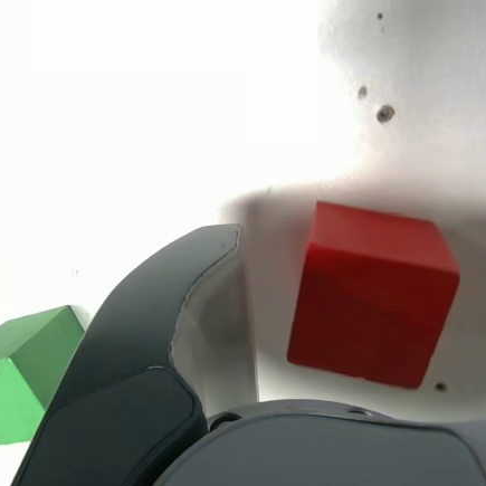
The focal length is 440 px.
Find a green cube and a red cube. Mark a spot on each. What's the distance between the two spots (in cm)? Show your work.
Green cube: pixel (10, 375), depth ≈ 16.5 cm
Red cube: pixel (374, 296), depth ≈ 11.5 cm
Gap in the image plane ≈ 12.7 cm
Depth gap = 16.5 − 11.5 = 5.0 cm
Distance = √(gap in the image plane² + depth gap²) = √(12.7² + 5.0²) = 13.6 cm
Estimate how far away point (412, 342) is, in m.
0.118
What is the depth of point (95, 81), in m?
0.148
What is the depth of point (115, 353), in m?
0.078
